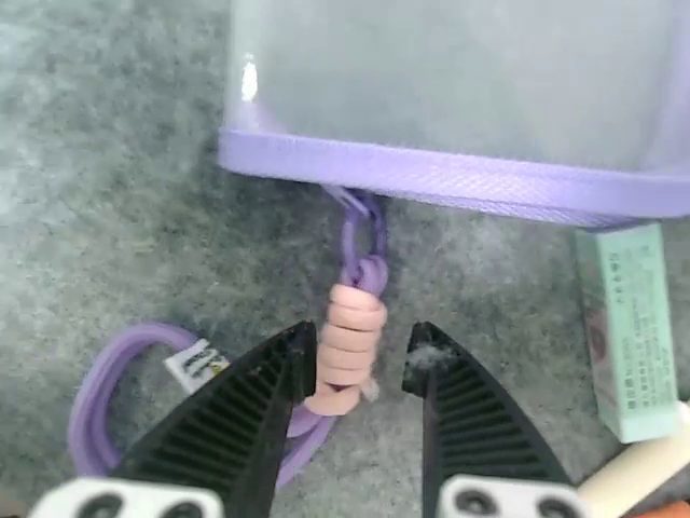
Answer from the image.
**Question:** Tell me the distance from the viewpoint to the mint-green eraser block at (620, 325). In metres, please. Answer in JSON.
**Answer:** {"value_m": 0.129}

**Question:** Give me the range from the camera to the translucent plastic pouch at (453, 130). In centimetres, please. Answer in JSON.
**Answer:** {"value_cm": 14.0}

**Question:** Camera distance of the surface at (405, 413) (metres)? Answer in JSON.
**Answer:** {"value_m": 0.149}

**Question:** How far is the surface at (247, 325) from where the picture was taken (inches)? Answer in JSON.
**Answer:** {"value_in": 5.8}

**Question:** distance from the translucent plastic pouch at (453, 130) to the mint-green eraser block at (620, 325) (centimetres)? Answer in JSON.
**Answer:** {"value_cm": 7.0}

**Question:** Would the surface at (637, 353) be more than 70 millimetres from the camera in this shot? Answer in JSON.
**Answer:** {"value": true}

